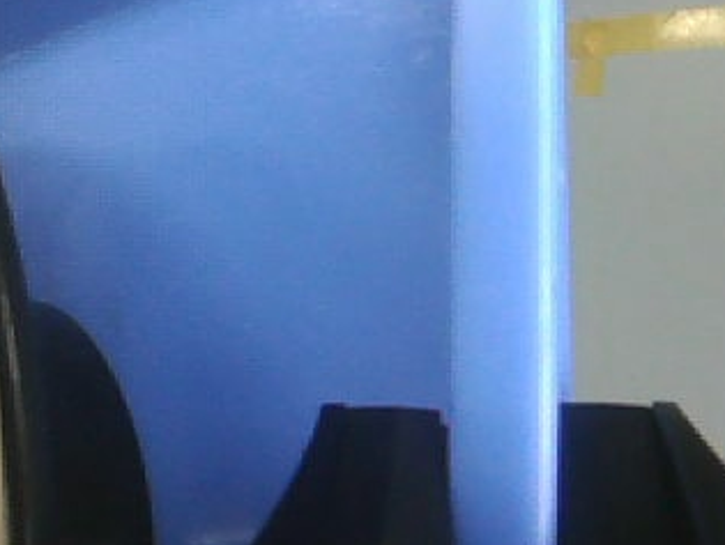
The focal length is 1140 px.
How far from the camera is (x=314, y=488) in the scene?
9.7 centimetres

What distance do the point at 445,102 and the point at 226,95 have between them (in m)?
0.065

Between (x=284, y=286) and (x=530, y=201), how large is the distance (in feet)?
0.341

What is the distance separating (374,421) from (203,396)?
0.110 m

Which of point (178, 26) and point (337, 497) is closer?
point (337, 497)

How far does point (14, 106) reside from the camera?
263 millimetres

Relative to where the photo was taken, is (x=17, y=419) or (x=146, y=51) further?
(x=146, y=51)

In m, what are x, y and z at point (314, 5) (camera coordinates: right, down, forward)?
(-0.009, -0.047, 0.201)

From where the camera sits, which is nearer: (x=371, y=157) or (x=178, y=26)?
(x=371, y=157)

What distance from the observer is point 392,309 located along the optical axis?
183 mm

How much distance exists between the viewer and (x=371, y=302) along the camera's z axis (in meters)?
0.189

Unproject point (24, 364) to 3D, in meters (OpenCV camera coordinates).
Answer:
(-0.038, 0.010, 0.137)

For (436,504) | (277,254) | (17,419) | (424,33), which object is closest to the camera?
(436,504)

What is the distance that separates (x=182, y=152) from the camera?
9.14 inches

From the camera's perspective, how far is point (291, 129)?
21.0cm

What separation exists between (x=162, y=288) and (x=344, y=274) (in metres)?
0.045

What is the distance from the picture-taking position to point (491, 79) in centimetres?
11.5

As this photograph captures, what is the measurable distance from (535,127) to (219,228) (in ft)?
0.395

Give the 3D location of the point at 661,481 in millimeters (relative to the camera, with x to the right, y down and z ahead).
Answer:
(25, 18, 96)

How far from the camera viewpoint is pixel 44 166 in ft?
0.832

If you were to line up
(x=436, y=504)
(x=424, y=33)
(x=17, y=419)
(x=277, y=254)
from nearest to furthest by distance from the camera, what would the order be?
1. (x=436, y=504)
2. (x=17, y=419)
3. (x=424, y=33)
4. (x=277, y=254)

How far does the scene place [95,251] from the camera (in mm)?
237

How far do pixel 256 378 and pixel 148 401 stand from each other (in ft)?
0.081
